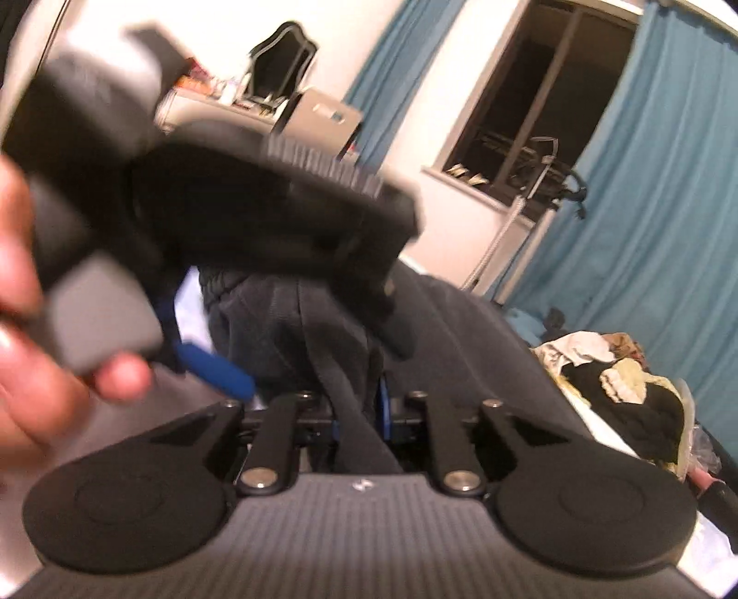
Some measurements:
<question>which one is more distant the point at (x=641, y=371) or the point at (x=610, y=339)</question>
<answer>Of the pair the point at (x=641, y=371) and the point at (x=610, y=339), the one farther out is the point at (x=610, y=339).</answer>
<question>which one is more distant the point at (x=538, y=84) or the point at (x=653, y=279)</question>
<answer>As for the point at (x=538, y=84) and the point at (x=653, y=279), the farther away is the point at (x=538, y=84).</answer>
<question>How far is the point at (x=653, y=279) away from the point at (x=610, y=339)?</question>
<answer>Straight-line distance, the point at (x=653, y=279) to the point at (x=610, y=339): 13.4 inches.</answer>
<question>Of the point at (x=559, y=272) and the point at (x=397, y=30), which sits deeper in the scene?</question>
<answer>Of the point at (x=559, y=272) and the point at (x=397, y=30), the one farther from the camera is the point at (x=397, y=30).</answer>
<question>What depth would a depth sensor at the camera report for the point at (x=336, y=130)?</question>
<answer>Seen from the camera, the point at (x=336, y=130) lies at a depth of 46.6 inches.</answer>
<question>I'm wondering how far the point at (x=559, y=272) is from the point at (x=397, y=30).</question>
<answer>A string stretched from the point at (x=397, y=30) to the point at (x=559, y=272) would measure 63.9 inches.</answer>
